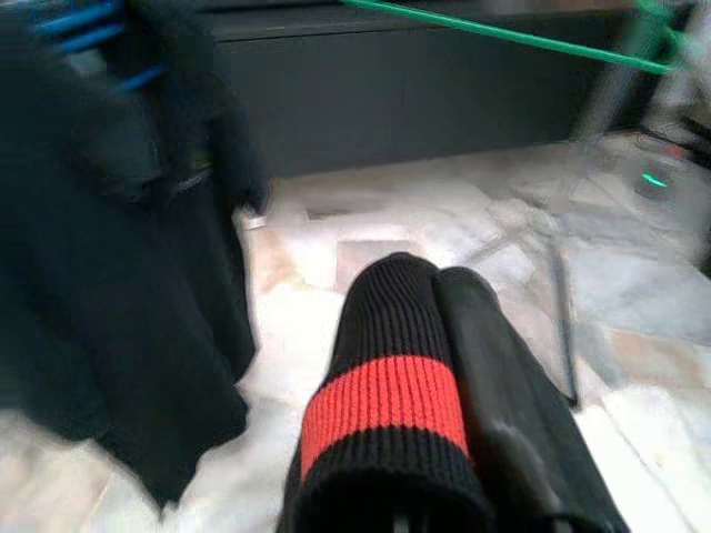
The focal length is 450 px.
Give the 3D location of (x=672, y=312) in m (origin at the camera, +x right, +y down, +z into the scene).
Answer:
(0.766, 0.125, 1.075)

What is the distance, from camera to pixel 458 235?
128.0 centimetres

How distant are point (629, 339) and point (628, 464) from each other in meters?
0.302

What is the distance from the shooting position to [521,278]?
1.157 meters

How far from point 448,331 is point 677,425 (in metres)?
1.060

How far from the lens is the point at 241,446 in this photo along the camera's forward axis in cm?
83.1

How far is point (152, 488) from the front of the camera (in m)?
0.609

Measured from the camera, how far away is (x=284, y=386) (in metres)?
0.919

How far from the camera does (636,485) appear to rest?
79.7 cm

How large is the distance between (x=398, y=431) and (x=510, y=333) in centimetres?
2.5

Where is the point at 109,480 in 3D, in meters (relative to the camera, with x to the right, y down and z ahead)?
(-0.433, 0.388, 0.790)

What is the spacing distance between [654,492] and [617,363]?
0.861 ft

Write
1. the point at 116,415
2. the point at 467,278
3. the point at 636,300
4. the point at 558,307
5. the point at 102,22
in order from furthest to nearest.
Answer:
the point at 636,300 → the point at 558,307 → the point at 116,415 → the point at 102,22 → the point at 467,278

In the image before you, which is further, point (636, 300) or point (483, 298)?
point (636, 300)

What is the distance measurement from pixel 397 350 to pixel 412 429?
1.1cm

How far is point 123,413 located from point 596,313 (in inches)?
40.04

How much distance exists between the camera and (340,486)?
61mm

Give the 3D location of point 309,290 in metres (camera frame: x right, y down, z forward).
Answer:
(-0.113, 0.074, 1.115)

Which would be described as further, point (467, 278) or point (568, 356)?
point (568, 356)

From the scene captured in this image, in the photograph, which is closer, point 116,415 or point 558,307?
point 116,415

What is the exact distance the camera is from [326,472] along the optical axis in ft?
0.203

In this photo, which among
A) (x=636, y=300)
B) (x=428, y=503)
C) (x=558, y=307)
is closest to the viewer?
(x=428, y=503)

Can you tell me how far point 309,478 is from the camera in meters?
0.064
